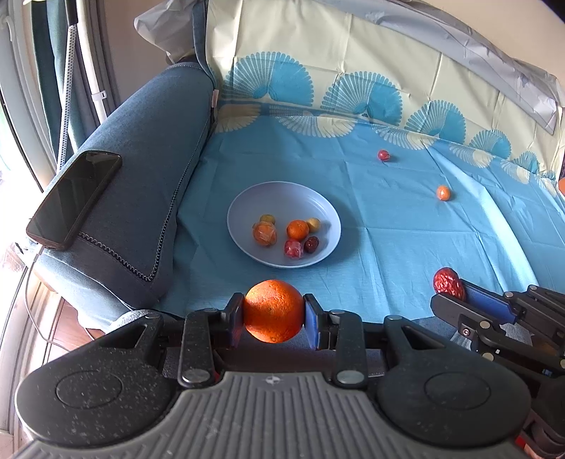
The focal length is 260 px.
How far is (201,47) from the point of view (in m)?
0.588

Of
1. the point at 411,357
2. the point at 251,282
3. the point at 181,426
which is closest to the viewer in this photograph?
the point at 181,426

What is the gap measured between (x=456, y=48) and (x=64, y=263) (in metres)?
1.070

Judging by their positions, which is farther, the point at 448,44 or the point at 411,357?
the point at 448,44

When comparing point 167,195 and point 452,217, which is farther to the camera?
point 452,217

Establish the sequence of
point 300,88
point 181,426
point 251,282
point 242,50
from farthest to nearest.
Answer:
1. point 300,88
2. point 242,50
3. point 251,282
4. point 181,426

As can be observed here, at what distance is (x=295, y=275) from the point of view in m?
0.410

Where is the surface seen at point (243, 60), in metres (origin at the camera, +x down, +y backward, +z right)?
(-0.490, -0.615, -0.089)

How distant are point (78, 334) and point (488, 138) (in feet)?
5.693

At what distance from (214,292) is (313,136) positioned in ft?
1.665

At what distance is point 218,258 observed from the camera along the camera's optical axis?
40.9 cm

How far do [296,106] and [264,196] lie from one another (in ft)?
1.258

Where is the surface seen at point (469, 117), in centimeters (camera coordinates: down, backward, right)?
(-42.6, -68.2, 69.8)

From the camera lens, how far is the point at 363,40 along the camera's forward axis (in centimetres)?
56.9

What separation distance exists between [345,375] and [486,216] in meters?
0.749

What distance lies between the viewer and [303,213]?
1.599 feet

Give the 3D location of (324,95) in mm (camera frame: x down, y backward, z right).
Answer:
(-413, -686, 146)

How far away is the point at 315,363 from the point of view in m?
0.328

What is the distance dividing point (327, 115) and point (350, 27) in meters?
0.293

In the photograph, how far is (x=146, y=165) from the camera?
1.172 ft

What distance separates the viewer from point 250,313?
133 millimetres

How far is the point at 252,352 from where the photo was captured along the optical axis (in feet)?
1.104
